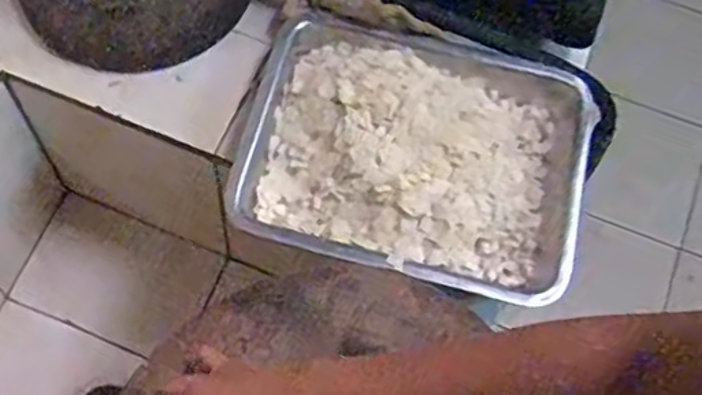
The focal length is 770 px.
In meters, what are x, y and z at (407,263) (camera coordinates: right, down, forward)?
(0.047, 0.056, 0.662)

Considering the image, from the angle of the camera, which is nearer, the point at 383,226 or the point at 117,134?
the point at 383,226

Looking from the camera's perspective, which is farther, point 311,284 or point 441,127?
point 441,127

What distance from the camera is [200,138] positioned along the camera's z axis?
745 millimetres

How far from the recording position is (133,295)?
975mm

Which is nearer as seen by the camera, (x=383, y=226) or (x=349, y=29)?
(x=383, y=226)

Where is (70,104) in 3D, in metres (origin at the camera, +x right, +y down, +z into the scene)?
(-0.284, -0.095, 0.761)

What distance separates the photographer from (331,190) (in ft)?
2.28

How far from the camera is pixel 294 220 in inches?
27.58

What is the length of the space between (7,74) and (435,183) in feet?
1.44

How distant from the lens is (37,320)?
3.053ft

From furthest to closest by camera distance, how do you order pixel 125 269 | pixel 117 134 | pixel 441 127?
pixel 125 269 > pixel 117 134 > pixel 441 127

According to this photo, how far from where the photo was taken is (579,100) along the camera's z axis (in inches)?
29.91

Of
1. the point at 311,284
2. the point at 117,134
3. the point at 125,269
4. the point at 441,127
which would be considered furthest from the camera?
the point at 125,269

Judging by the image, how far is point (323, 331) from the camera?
0.62m

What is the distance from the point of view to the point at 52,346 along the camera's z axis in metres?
0.94

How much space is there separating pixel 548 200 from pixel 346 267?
209mm

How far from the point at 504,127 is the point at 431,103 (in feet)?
0.26

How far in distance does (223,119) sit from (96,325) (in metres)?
0.37

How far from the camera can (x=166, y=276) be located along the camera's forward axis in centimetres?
99.2

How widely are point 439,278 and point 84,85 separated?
40.0cm

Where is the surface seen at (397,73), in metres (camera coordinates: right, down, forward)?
(0.042, -0.116, 0.733)

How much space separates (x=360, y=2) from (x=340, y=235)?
0.23 meters
